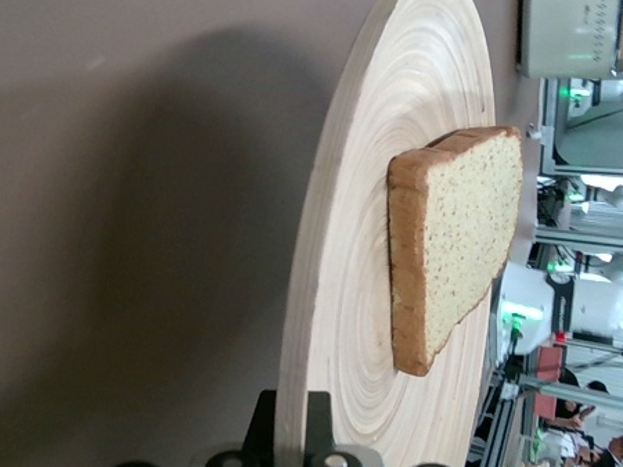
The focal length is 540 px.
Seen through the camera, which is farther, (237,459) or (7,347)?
(7,347)

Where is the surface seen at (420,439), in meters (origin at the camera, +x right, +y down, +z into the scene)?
(0.062, 0.117, 0.304)

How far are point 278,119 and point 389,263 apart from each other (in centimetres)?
11.0

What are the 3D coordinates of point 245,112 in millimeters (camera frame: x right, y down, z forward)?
(-34, -62, 275)

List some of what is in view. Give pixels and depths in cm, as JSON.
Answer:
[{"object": "bread", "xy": [452, 245], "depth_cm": 26.8}, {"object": "plate", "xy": [357, 254], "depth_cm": 21.6}]

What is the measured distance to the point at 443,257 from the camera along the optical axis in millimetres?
262

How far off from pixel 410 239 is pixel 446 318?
6.5 cm

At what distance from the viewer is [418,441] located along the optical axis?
302 millimetres

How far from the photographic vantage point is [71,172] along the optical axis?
0.189 meters

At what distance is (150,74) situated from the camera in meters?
0.216

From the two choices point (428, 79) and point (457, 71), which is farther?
point (457, 71)

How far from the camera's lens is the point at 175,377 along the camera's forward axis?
0.820ft

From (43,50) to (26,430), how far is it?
4.99 inches

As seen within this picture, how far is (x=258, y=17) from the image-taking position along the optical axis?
276 mm

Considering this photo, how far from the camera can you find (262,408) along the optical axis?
15.0 centimetres

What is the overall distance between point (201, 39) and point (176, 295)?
11.6cm

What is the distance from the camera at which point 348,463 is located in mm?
120

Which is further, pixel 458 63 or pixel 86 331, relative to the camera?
pixel 458 63
